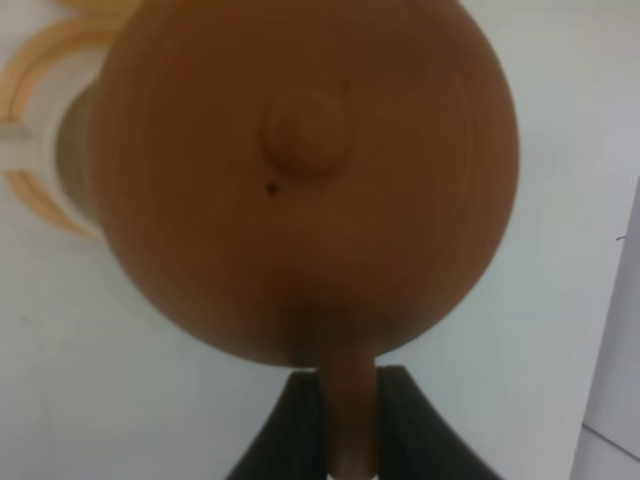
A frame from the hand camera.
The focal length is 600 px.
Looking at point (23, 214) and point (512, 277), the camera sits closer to point (23, 214).
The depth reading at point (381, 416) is 4 inches.
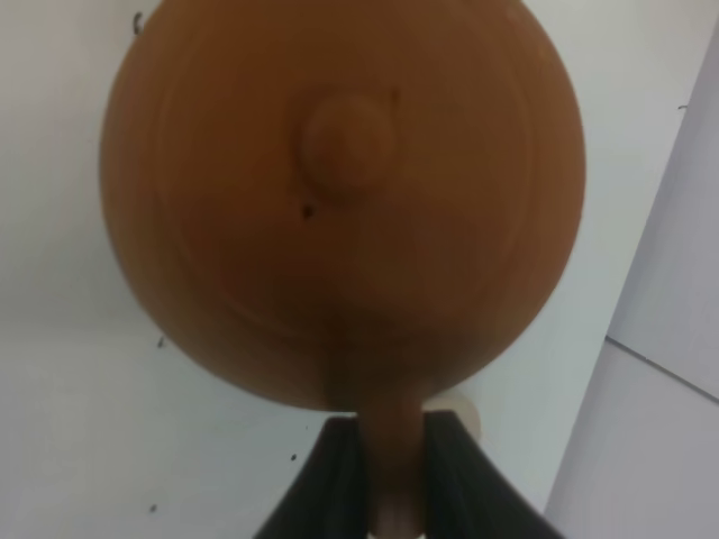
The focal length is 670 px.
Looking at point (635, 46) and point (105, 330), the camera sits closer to point (105, 330).
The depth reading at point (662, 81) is 15 inches.
